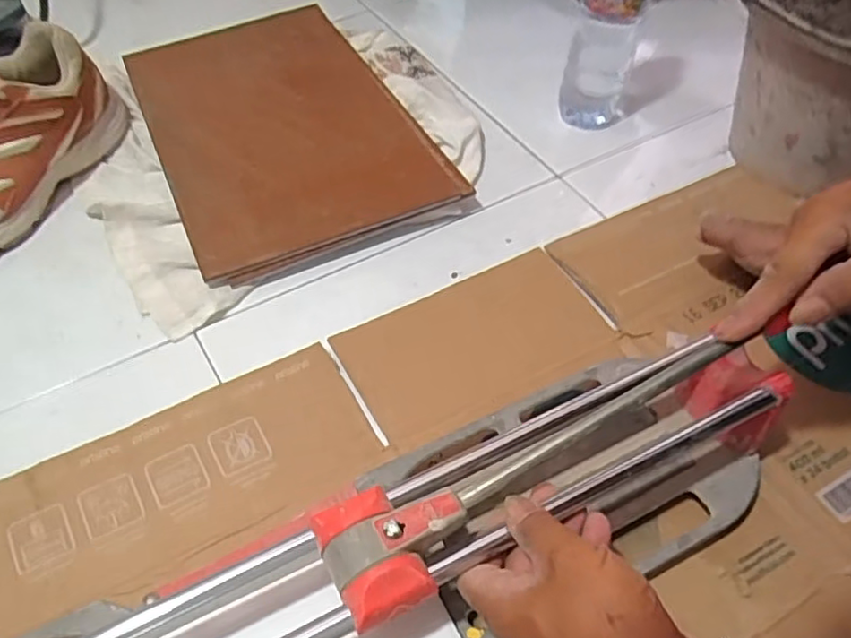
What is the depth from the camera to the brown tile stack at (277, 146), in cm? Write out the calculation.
Edges: (201, 275), (463, 177)
True size parallel to the image plane: about 30.5 cm
Size in the image = sqrt((463 - 201)^2 + (275 - 177)^2) = 280 px
Focal length: about 640 px
Distance from the camera = focal length * true size / size in the image = 640 * 30.5 / 280 = 69.7 cm
